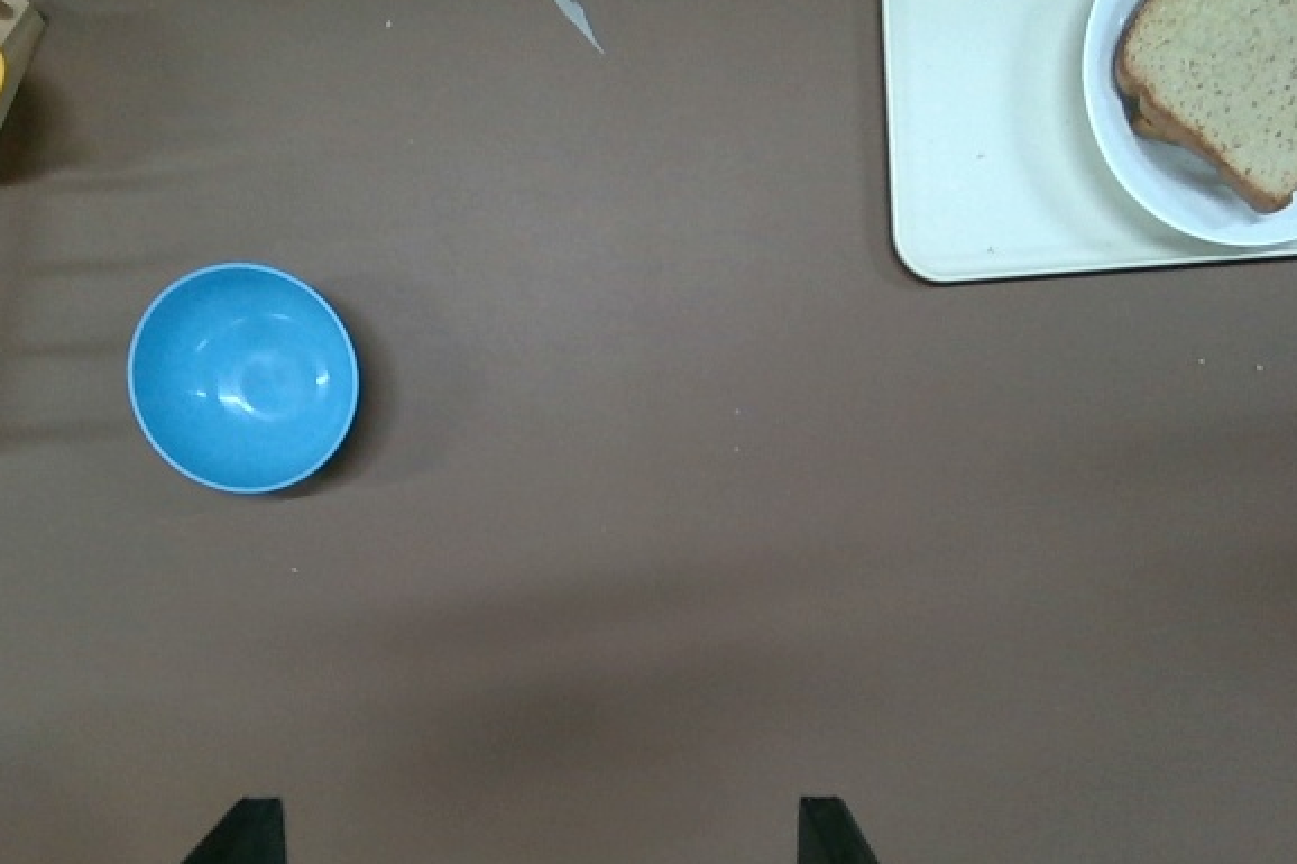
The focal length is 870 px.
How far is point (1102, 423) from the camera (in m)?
0.581
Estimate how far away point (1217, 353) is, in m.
0.578
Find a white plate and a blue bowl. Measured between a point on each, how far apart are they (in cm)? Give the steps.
White plate: at (1179, 187), depth ≈ 55.7 cm
Blue bowl: at (241, 355), depth ≈ 54.2 cm
Gap in the image plane ≈ 60.9 cm
Depth gap = 55.7 - 54.2 = 1.5 cm
Distance = √(gap in the image plane² + depth gap²) = √(60.9² + 1.5²) = 60.9 cm
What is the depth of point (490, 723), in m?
0.590
